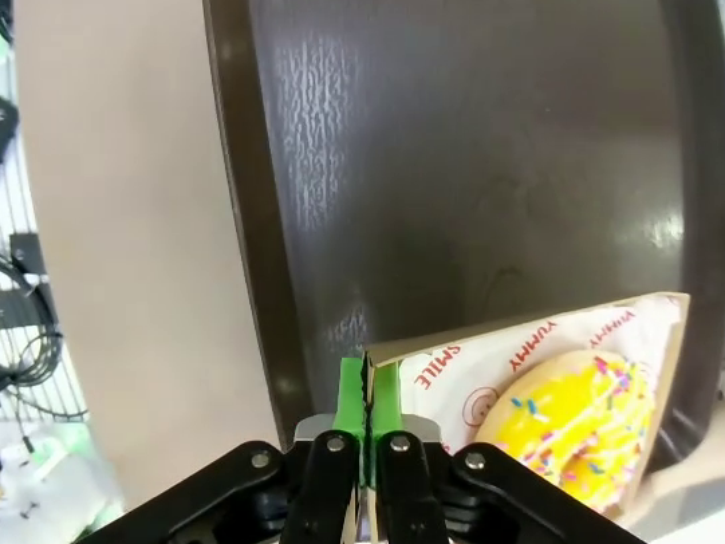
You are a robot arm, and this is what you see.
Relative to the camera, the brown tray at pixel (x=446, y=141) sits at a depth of 444 millimeters.
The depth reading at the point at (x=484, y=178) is 452 millimeters.
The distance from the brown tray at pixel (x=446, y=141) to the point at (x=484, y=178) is 51 millimeters.
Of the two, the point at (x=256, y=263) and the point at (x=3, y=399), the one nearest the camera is the point at (x=256, y=263).
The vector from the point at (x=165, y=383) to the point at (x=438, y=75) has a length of 431 millimeters.
